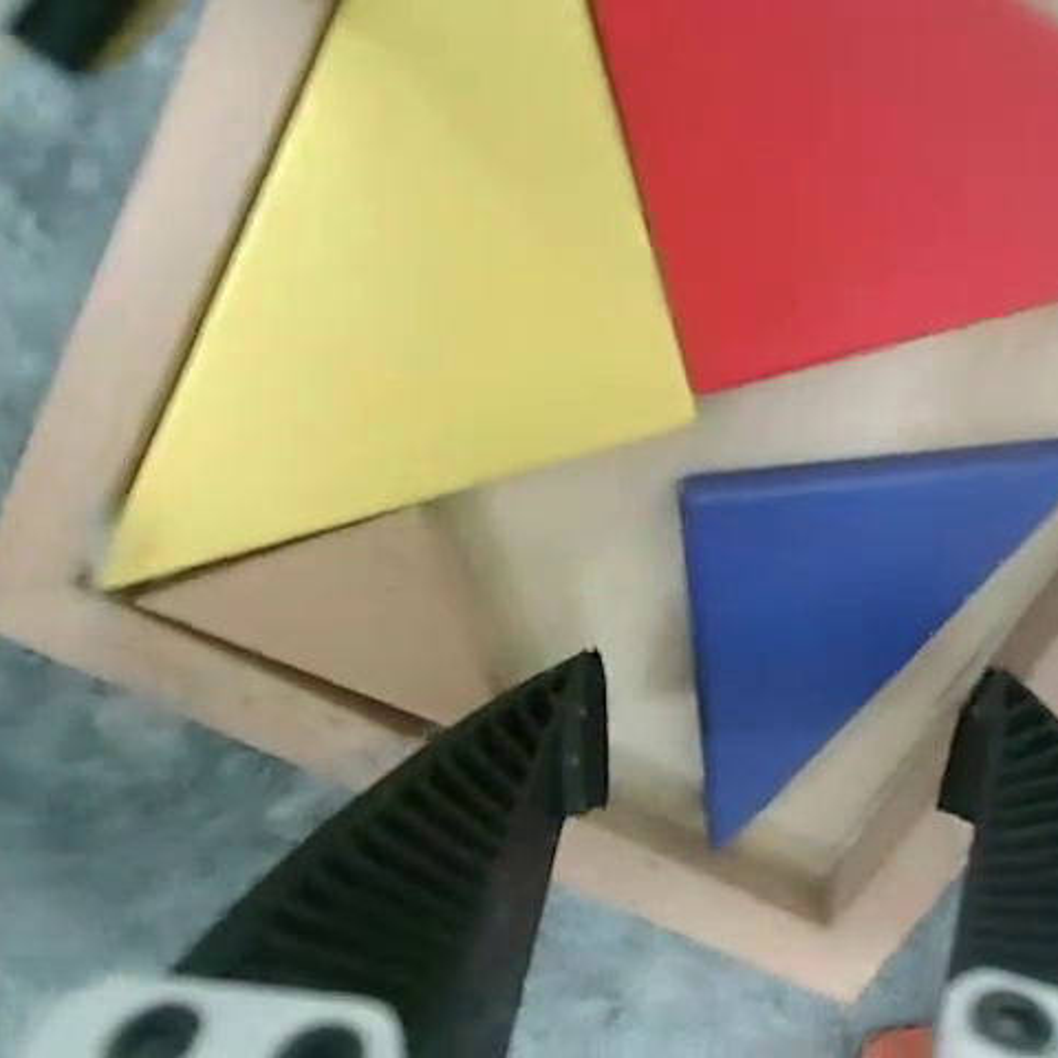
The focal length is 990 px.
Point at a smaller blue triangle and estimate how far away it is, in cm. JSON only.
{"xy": [836, 587], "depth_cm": 11.9}
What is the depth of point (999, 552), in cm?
11.9
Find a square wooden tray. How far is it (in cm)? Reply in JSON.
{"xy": [100, 422], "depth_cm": 10.6}
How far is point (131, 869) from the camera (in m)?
0.132
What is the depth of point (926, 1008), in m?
0.145
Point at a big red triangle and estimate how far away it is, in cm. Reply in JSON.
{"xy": [915, 153], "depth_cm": 10.0}
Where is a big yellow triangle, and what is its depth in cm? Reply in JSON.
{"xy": [422, 287], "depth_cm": 10.2}
